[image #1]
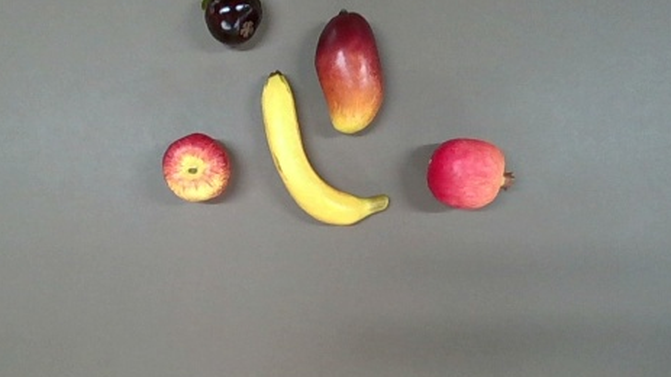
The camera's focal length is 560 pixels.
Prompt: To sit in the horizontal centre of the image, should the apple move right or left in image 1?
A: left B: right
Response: B

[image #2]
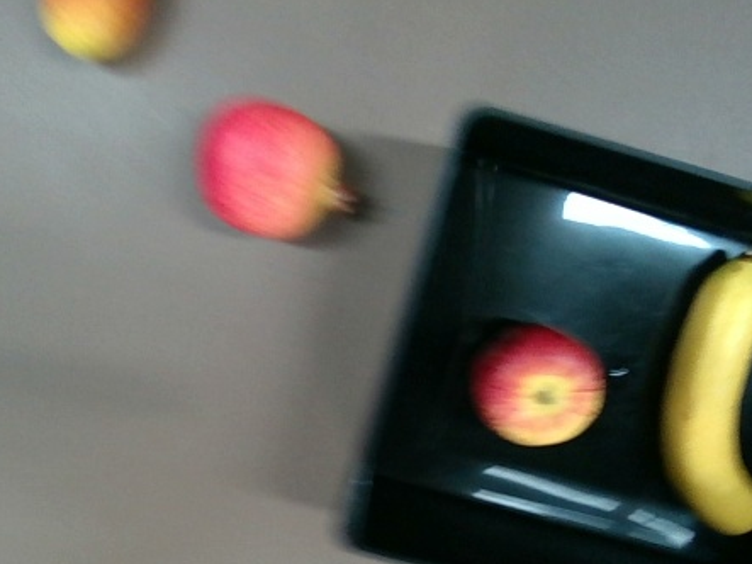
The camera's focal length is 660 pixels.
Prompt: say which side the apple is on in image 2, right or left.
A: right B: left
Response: A

